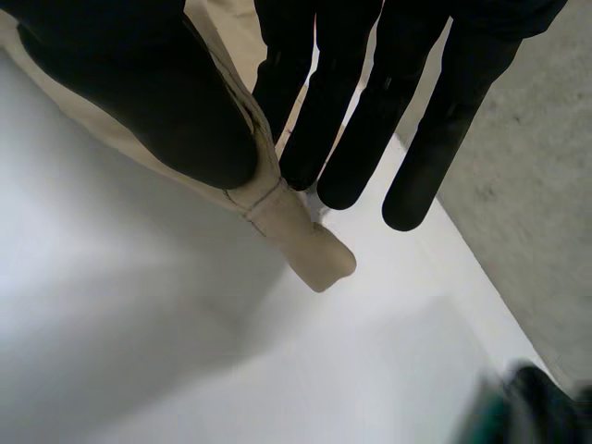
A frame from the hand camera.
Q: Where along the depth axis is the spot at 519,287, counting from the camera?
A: 57.2 centimeters.
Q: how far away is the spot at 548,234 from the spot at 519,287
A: 9.4 centimeters.
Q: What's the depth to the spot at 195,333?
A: 22.0 centimeters.
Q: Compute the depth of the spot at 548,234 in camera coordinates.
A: 54.0 centimeters.
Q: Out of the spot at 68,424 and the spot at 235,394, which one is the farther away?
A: The spot at 235,394.
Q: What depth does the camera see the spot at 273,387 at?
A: 23.4 centimeters.
